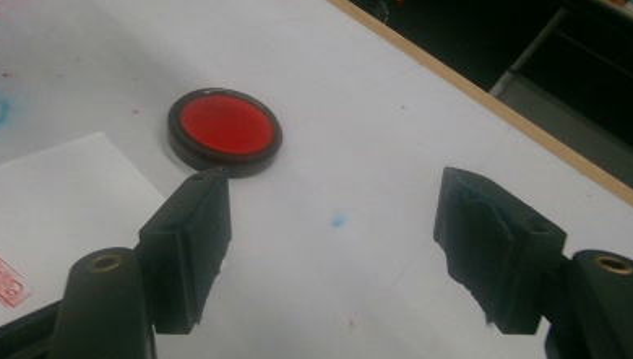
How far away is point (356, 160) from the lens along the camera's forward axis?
0.25 meters

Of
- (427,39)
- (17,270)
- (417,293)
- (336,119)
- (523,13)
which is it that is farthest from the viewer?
(427,39)

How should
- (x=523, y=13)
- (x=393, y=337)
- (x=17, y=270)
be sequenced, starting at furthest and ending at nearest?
(x=523, y=13) → (x=393, y=337) → (x=17, y=270)

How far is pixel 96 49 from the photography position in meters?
0.24

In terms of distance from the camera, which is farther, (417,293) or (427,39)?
(427,39)

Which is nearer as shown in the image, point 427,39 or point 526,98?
point 526,98

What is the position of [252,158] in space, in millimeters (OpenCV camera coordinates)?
(-36, -12, 199)

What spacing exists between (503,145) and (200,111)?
280 millimetres

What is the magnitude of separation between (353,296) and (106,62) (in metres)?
0.22

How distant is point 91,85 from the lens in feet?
0.70

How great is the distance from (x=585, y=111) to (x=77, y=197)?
65.58 inches

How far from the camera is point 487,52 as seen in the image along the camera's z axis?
1.49 m

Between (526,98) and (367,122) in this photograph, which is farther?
(526,98)

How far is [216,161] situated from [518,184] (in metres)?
0.25

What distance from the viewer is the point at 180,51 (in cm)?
26.9

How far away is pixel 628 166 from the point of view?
1.33m

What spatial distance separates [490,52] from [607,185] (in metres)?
1.28

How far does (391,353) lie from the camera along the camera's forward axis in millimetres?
163

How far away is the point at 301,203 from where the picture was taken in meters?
0.21

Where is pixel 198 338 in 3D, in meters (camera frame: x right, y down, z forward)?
(-0.047, 0.064, 0.140)

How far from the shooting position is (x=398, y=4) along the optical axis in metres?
1.68

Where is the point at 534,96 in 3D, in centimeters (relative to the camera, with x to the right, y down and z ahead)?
(87.7, -33.3, 143.9)

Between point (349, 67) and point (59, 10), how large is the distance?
0.24 meters
